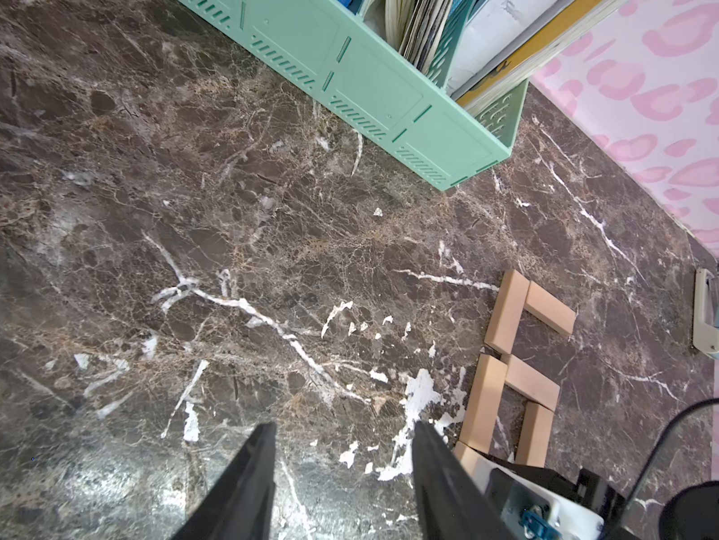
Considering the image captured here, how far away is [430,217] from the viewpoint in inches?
13.26

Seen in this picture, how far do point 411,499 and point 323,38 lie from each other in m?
0.384

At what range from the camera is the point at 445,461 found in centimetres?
7.6

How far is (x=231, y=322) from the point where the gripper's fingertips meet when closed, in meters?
0.174

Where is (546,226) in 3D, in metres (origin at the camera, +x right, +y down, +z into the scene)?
(0.254, -0.056, 0.424)

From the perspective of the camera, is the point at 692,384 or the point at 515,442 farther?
the point at 692,384

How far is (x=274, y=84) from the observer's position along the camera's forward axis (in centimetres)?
27.6

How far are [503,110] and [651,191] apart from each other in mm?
487

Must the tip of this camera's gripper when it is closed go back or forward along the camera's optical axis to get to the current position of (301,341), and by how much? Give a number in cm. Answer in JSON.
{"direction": "forward", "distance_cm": 16.5}

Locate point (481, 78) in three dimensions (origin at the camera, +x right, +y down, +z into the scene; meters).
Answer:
(0.117, -0.174, 0.298)

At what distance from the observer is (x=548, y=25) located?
0.244 metres

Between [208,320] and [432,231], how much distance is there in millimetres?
237

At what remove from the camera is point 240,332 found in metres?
0.240

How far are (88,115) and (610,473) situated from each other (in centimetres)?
68.6

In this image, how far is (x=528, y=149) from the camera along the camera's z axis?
0.425 metres

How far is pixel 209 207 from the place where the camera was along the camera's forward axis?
0.240 meters

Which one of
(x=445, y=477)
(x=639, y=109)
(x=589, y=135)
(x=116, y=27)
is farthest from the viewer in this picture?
(x=589, y=135)

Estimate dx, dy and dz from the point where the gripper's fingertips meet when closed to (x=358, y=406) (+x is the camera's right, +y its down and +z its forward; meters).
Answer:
(0.003, 0.067, 0.182)

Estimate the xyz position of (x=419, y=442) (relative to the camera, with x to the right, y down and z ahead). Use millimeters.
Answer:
(17, 46, 87)

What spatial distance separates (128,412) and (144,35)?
0.269 meters

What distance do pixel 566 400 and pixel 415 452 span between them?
0.416 m

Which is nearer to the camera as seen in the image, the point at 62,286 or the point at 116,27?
the point at 62,286

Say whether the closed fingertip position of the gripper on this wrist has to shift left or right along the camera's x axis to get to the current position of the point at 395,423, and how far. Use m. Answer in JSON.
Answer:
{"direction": "right", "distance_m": 0.038}

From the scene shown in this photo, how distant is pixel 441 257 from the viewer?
33.9 centimetres

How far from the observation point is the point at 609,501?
0.240m

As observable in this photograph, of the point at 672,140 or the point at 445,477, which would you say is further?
the point at 672,140

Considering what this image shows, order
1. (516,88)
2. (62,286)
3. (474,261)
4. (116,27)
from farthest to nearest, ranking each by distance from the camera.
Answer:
(474,261)
(516,88)
(116,27)
(62,286)
